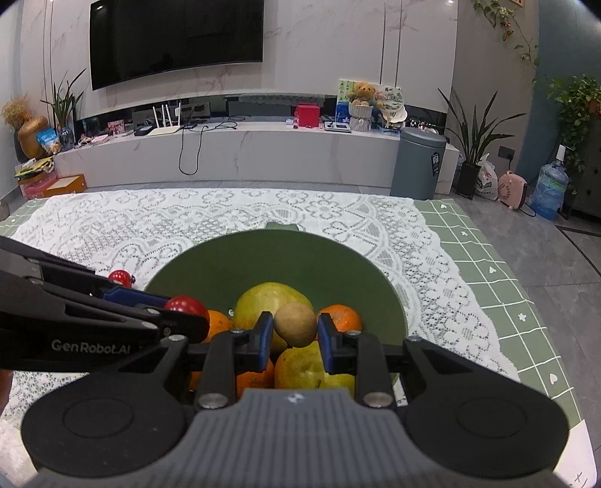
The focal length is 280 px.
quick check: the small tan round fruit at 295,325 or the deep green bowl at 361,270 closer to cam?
Of the small tan round fruit at 295,325 and the deep green bowl at 361,270, the one in front from the camera's view is the small tan round fruit.
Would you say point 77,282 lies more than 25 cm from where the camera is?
No
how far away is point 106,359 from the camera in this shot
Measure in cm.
The distance from the camera to point 106,359 is 7.8 cm.
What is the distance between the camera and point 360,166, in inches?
The estimated depth of point 360,166 from the camera is 59.1 in.
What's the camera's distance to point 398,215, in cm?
In camera coordinates, point 398,215 has a depth of 46.7 cm.
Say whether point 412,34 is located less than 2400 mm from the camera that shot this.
Yes
